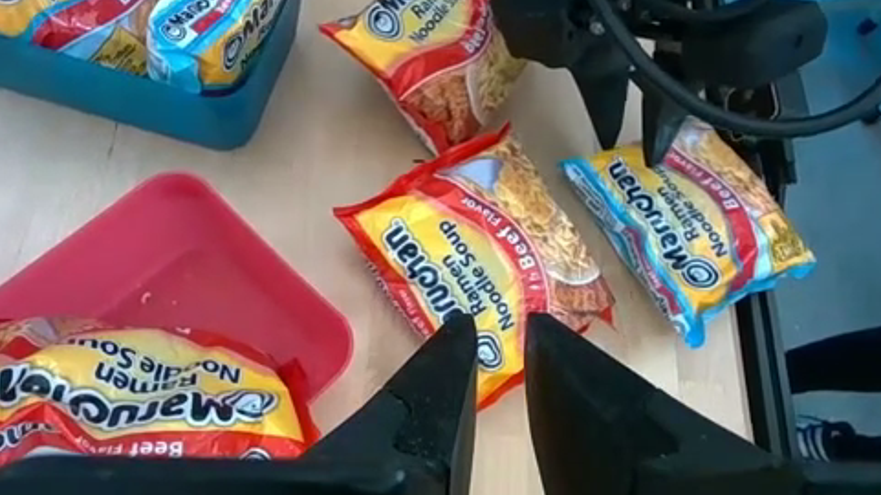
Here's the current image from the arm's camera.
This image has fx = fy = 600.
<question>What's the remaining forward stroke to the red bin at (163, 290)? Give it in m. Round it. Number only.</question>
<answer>0.19</answer>
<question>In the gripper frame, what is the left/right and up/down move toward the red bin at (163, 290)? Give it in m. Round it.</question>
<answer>left 0.16; down 0.08</answer>
